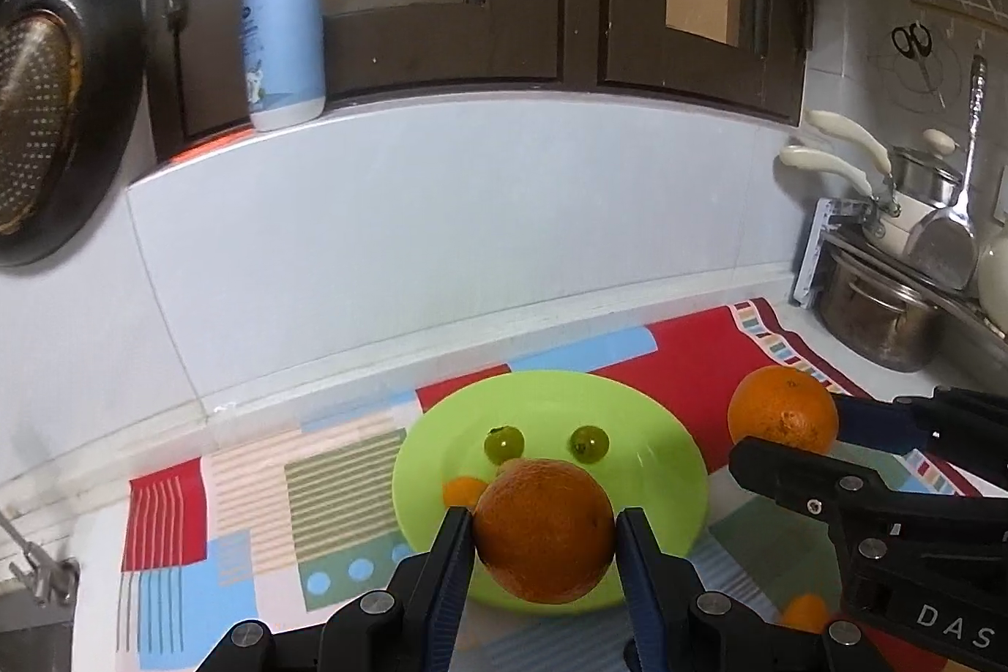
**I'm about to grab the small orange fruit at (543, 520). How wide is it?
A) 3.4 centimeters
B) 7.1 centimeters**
A) 3.4 centimeters

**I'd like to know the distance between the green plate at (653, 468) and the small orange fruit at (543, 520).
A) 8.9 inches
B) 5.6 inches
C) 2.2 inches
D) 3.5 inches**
A) 8.9 inches

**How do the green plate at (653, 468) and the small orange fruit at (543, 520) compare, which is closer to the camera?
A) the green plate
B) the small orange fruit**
B) the small orange fruit

